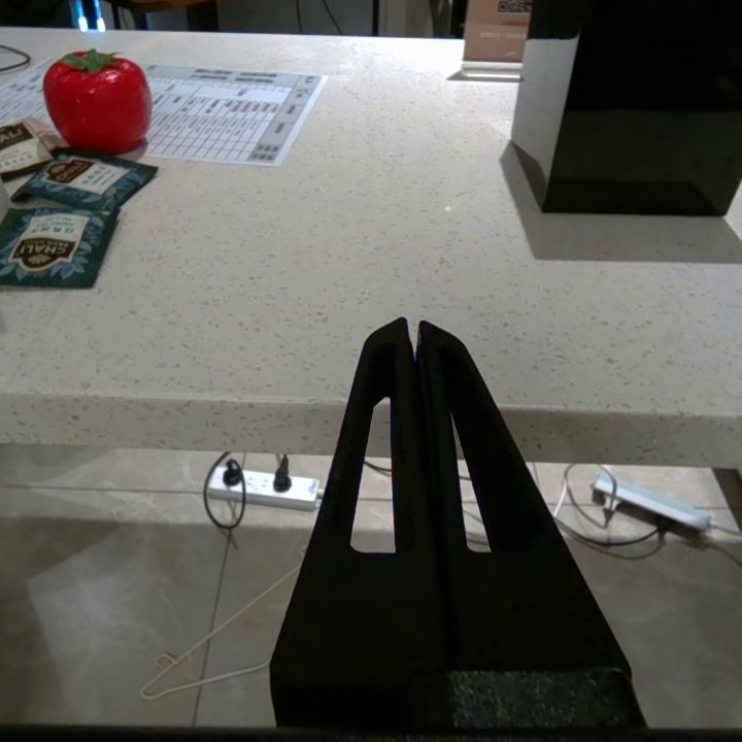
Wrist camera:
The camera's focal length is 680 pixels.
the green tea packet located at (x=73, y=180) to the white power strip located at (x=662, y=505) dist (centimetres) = 123.2
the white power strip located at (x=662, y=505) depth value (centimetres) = 132.7
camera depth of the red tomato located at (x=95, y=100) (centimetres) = 49.9
